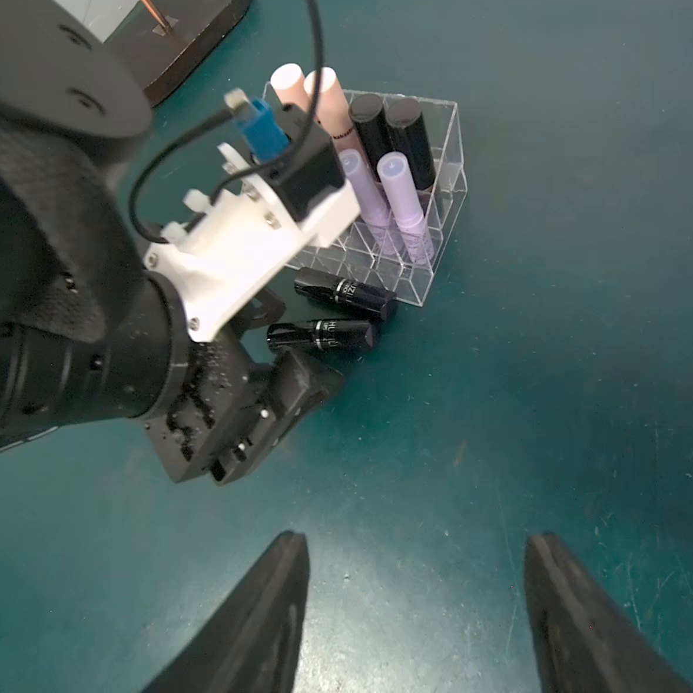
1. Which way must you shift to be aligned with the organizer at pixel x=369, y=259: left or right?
left
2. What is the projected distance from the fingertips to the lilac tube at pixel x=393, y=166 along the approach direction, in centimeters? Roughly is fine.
17 cm
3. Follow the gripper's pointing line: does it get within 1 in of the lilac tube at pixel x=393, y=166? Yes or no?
no
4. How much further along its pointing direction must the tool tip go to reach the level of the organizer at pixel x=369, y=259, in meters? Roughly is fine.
0.23 m
